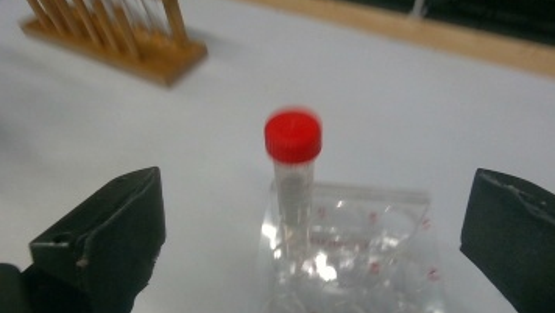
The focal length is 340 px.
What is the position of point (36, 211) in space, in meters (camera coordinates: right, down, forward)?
(-0.181, 0.041, 0.253)

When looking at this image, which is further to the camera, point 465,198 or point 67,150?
point 67,150

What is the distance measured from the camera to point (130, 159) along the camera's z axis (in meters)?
0.284

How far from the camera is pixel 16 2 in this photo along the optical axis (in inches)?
19.40

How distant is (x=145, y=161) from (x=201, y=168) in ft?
0.162

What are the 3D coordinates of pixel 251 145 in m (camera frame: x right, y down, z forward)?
(-0.022, -0.009, 0.289)

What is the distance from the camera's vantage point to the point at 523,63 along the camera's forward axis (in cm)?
38.1

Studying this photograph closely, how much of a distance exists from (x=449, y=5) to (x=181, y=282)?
1.931 meters

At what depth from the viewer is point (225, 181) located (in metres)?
0.264

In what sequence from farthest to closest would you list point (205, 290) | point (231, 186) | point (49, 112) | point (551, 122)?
point (49, 112) > point (551, 122) > point (231, 186) > point (205, 290)

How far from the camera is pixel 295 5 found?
19.39 inches

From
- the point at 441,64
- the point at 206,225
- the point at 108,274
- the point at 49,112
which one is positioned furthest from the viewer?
the point at 441,64

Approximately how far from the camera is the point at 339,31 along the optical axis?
0.404m

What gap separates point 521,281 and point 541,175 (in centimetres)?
23.8

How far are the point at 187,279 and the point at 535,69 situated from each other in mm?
415

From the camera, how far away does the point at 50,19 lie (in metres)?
0.403

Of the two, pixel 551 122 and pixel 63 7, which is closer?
pixel 551 122

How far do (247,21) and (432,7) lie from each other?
5.275 feet

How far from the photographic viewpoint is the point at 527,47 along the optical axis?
40.1 centimetres

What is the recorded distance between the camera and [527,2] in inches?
66.01

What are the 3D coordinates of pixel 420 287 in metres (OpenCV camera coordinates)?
(0.058, 0.053, 0.135)

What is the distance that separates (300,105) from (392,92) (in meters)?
0.090
